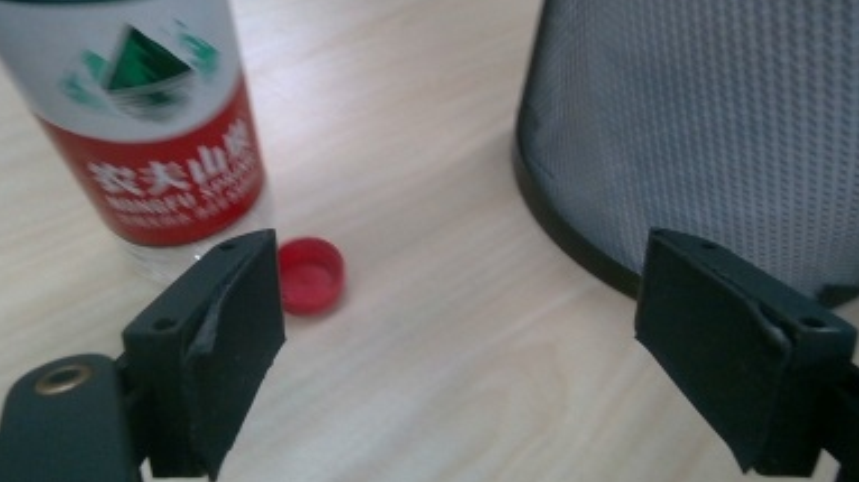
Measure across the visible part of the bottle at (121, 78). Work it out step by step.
True size ≈ 6.1 cm
Edges: (45, 129), (226, 8)
Size in pixels = sqrt((226 - 45)^2 + (129 - 8)^2) = 218 px
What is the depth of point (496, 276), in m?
0.22
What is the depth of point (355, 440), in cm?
17.0
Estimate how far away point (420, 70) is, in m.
0.32
